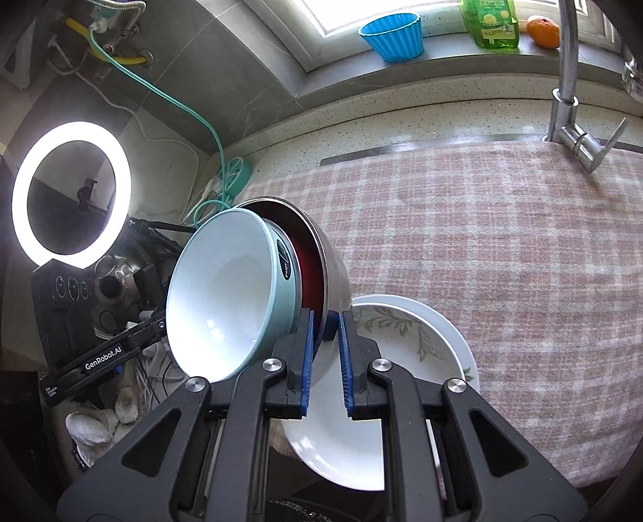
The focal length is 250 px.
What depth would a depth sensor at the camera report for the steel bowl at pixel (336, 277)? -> 13.2 cm
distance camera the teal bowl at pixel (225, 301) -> 16.5 cm
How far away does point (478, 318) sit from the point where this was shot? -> 19.7 cm
